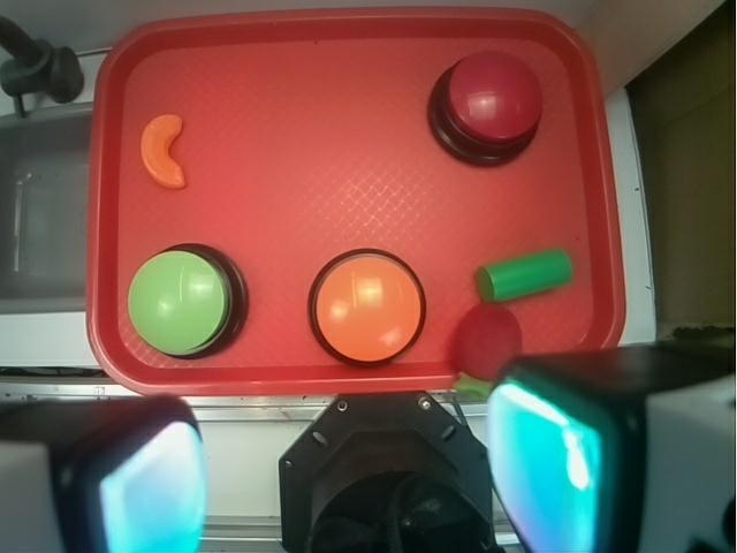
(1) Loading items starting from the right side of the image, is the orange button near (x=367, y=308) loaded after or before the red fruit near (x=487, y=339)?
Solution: after
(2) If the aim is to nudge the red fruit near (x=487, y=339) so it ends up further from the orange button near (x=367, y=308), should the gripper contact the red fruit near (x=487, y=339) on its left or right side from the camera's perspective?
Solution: left
